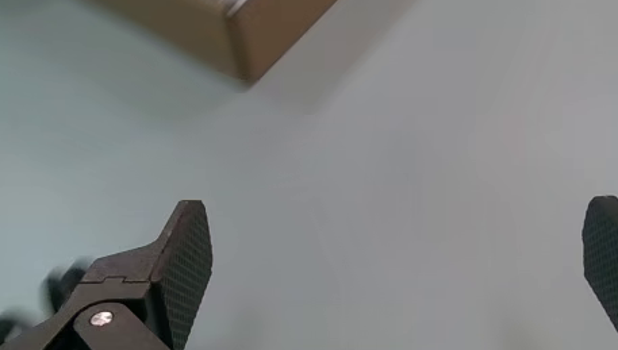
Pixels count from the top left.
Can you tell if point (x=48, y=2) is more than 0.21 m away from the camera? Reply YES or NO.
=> YES
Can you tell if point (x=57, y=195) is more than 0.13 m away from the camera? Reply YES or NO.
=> YES
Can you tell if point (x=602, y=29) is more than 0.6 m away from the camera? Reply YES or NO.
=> NO
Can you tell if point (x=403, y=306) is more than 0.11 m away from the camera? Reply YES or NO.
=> YES
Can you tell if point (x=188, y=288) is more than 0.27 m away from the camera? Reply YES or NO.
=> NO
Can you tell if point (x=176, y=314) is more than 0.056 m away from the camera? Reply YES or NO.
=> YES
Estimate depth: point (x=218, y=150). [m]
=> 0.289 m
